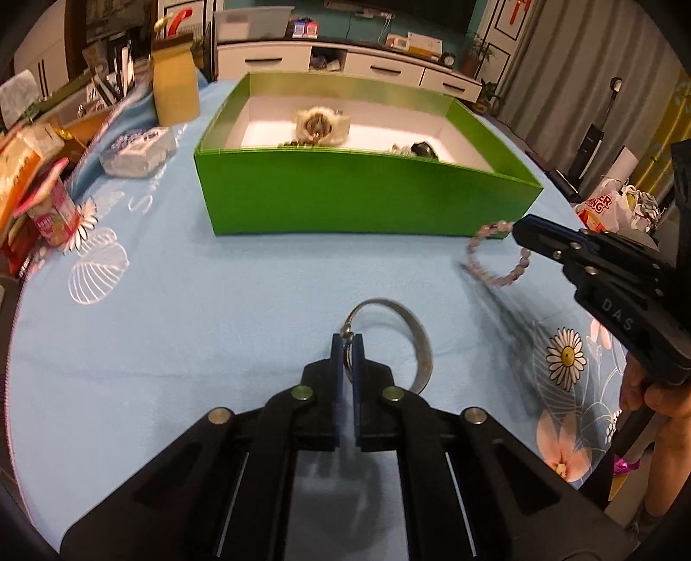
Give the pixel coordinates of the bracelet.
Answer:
(491, 279)

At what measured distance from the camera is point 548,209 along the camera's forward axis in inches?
12.42

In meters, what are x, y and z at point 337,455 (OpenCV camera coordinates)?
(-0.004, 0.098, 0.119)

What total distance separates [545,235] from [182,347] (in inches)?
9.25

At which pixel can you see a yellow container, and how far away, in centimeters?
[175,86], 23.5 centimeters

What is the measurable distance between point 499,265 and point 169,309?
0.273 metres

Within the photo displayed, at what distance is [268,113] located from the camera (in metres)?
0.285

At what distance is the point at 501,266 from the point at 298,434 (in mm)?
229

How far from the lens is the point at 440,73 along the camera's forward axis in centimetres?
151.3

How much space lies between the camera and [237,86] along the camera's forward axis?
0.199 meters

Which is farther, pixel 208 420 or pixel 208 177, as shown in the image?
pixel 208 177

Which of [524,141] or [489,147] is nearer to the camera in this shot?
[489,147]

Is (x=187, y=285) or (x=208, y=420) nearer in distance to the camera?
(x=208, y=420)

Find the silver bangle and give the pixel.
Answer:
(421, 341)

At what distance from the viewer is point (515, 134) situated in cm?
198.2

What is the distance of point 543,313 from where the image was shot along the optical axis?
199 millimetres

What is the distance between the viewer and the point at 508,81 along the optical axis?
1.757 m

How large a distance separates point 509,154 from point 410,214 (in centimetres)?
14.5

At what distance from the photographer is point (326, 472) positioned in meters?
0.112

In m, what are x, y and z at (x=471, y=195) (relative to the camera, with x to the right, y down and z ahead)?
(0.098, -0.061, 0.184)

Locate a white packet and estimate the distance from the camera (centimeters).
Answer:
[138, 151], 18.8 centimeters
